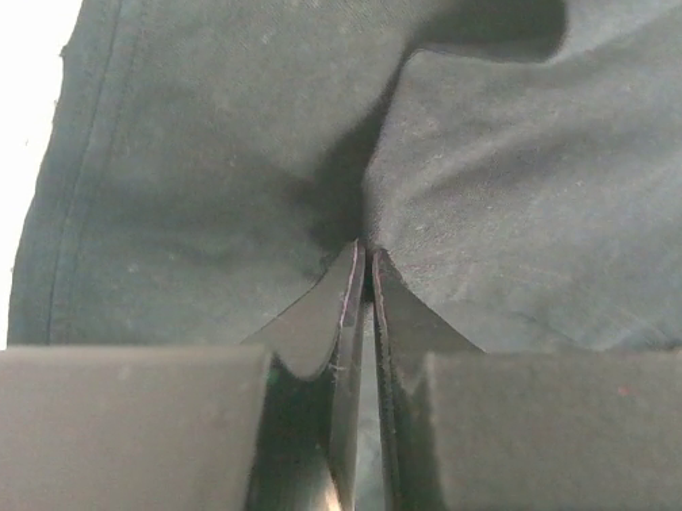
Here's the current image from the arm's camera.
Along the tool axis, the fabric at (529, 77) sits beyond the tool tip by 1.7 inches.
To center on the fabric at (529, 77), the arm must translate right.
